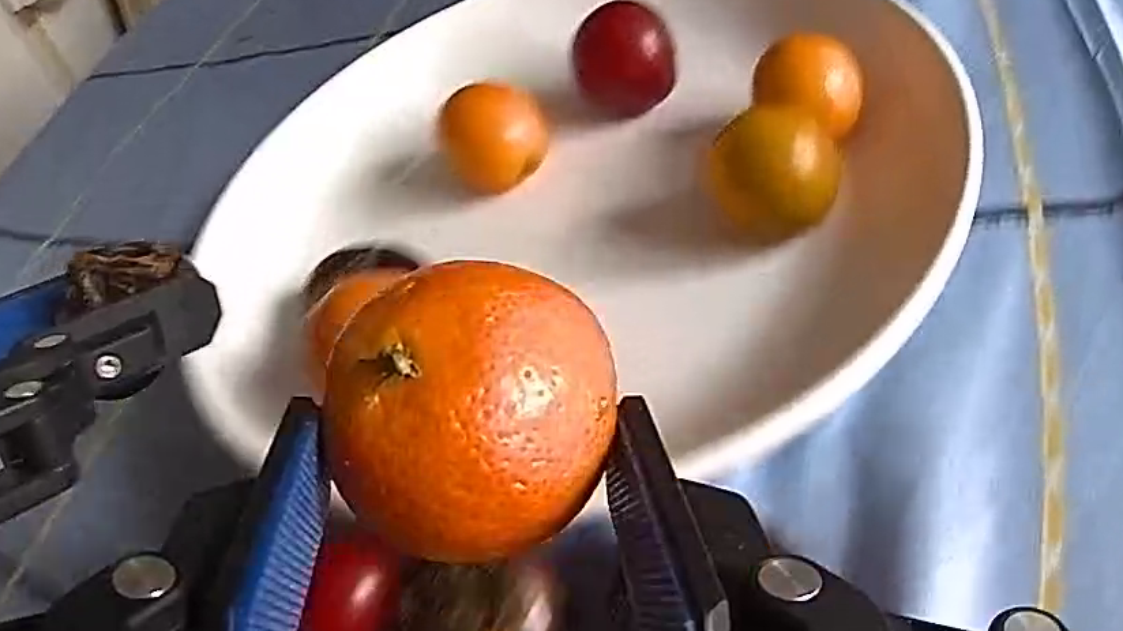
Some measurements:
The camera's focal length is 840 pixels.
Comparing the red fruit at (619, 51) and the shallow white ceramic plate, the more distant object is the red fruit.
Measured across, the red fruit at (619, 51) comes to 3.7cm.
